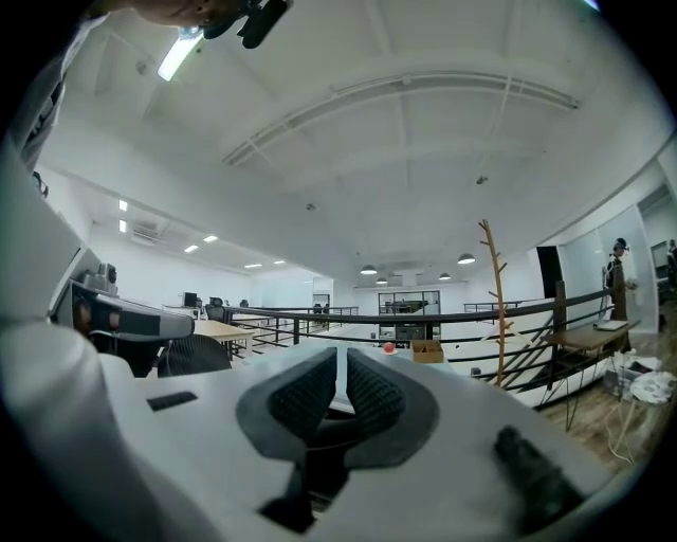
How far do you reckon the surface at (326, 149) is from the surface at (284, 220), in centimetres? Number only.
196

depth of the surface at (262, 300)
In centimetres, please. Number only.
722

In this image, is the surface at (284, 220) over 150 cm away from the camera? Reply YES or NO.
YES

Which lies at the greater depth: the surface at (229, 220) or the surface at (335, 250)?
surface at (335, 250)

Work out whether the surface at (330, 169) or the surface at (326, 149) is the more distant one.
surface at (330, 169)

